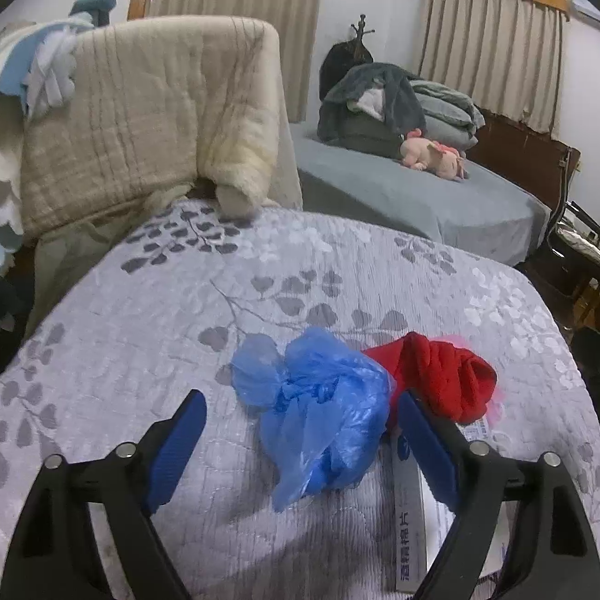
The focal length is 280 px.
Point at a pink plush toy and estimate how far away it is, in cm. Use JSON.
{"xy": [423, 155], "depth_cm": 97.3}
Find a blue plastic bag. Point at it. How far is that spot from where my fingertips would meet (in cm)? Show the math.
Where the fingertips would meet: pixel (301, 388), depth ≈ 13.1 cm
Blue plastic bag: pixel (323, 396), depth ≈ 13.1 cm
Ahead = object depth - fingertip depth = 13.1 - 13.1 = 0.0 cm
Right of the fingertips ≈ 1.1 cm
Down from the fingertips ≈ 0.4 cm
Total distance = √(ahead² + right² + down²) = √(0.0² + 1.1² + 0.4²) = 1.2 cm
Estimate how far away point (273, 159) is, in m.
0.313
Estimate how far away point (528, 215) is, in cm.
104.5
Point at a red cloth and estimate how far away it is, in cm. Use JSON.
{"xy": [452, 378], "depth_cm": 14.0}
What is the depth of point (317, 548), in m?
0.108
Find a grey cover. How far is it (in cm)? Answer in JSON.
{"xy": [154, 323], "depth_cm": 20.3}
